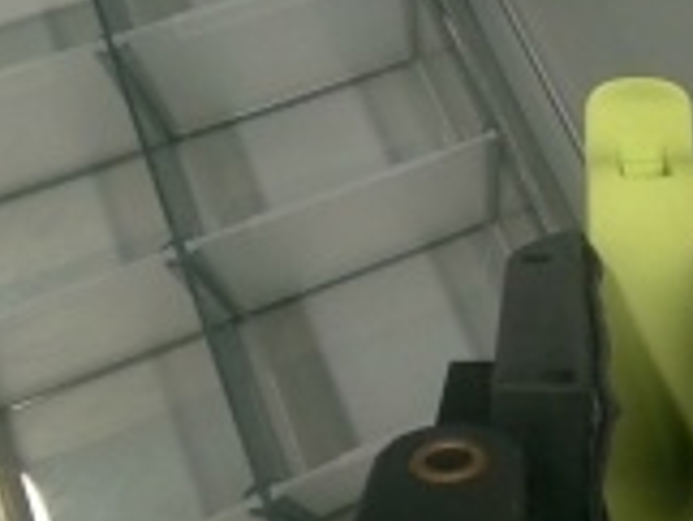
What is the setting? Above an empty, divided container
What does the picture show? A close view of empty compartments separated by translucent dividers, with a black gripper part and a yellow-green piece at the right.
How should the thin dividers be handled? Gently, without bumping or bending them
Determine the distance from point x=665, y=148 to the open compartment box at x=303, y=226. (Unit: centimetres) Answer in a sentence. They're about 10.6cm apart.
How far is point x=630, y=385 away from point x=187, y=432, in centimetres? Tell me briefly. Best guess: 13.9cm.
